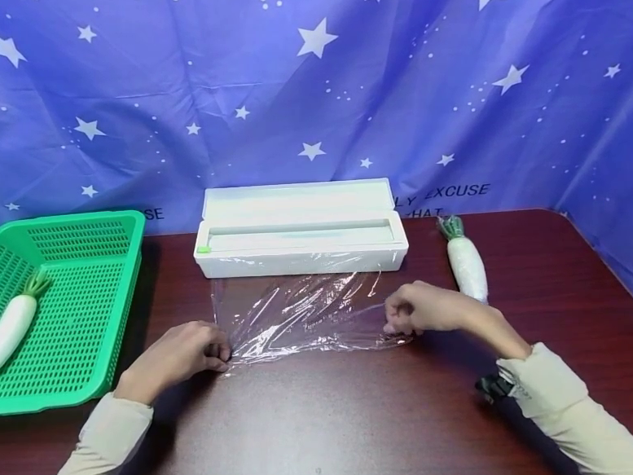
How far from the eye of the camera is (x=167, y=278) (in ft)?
2.175

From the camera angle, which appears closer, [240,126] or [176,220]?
[240,126]

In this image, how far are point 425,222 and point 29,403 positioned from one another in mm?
686

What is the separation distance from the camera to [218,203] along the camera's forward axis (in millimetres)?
675

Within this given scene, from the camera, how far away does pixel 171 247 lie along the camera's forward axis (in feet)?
2.300

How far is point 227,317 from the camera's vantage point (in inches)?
23.15

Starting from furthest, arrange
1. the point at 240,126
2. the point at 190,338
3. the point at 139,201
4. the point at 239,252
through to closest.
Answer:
the point at 139,201 > the point at 239,252 > the point at 240,126 > the point at 190,338

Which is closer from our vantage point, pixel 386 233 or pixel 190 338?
pixel 190 338

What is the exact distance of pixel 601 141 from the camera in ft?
2.153

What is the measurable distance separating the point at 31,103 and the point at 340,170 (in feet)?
1.617

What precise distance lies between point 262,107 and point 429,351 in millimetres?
454

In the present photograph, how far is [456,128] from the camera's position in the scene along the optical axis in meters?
0.590

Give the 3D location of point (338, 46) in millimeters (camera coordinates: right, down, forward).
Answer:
(27, -265, 467)

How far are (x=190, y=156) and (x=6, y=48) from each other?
275mm

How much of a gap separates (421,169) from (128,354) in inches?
22.34

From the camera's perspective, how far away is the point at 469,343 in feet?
1.922

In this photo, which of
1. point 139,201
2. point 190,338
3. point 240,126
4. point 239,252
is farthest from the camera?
point 139,201

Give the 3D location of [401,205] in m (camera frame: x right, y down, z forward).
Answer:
(0.153, -0.065, 0.708)

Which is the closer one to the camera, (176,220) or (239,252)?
(239,252)

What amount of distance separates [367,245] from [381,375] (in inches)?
8.21

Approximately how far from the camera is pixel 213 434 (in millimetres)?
493

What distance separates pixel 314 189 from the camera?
692mm

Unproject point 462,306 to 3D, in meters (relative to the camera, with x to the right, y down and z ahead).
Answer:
(0.168, 0.089, 0.472)
